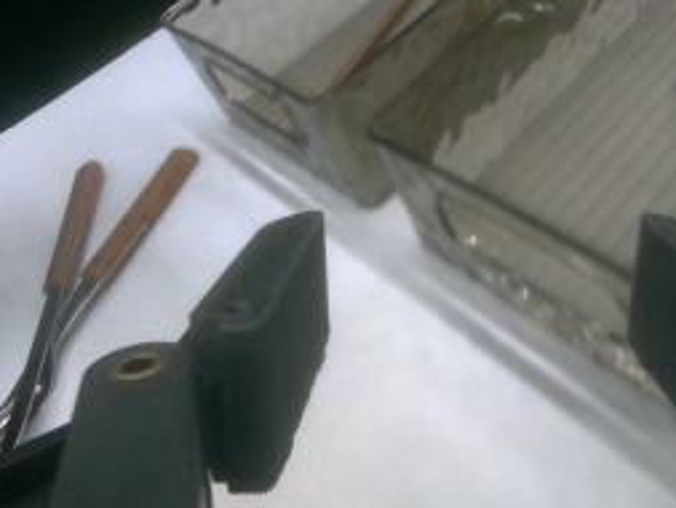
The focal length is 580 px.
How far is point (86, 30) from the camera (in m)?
0.621
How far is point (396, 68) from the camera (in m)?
0.265
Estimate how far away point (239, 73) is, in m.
0.286
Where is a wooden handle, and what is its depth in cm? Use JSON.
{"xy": [169, 177], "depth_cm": 34.6}
